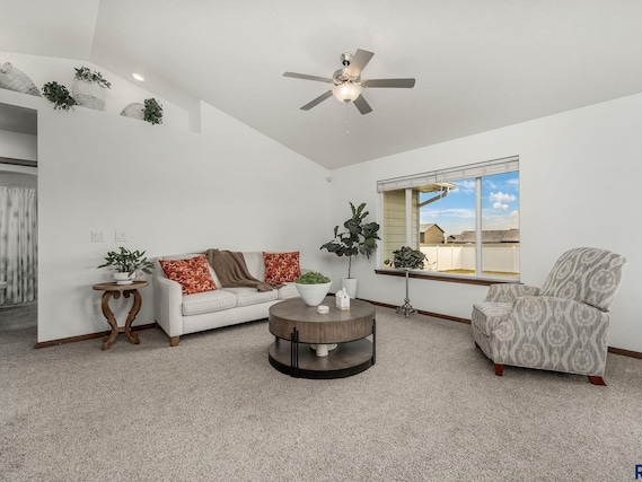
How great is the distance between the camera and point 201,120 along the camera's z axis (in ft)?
15.4

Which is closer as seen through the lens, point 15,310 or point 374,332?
point 374,332

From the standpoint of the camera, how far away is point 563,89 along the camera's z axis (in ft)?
10.3

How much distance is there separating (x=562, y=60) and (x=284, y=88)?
292 cm

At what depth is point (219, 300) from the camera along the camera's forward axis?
3.77 m

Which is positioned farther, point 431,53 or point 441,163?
point 441,163

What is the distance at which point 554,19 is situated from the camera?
246 centimetres

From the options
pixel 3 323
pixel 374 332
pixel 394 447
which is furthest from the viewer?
pixel 3 323

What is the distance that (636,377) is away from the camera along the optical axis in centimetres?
259

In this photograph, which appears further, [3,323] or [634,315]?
[3,323]

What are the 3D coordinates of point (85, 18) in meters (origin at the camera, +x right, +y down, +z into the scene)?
(-2.43, -2.30, 3.28)

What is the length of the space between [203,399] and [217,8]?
133 inches

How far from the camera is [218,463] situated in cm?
164

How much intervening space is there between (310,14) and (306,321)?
8.87 feet

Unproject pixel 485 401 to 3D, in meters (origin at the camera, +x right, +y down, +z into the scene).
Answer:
(1.17, 1.13, 2.22)

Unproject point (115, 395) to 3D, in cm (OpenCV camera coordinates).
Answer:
(-153, 115, 237)

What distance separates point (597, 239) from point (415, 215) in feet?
8.06

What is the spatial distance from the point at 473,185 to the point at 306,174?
9.61ft

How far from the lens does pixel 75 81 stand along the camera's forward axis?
12.4 ft

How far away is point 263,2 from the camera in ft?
9.21

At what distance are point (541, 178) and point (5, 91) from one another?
5.96 meters

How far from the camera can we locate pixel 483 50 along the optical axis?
2.89m

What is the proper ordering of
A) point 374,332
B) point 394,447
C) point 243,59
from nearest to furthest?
1. point 394,447
2. point 374,332
3. point 243,59
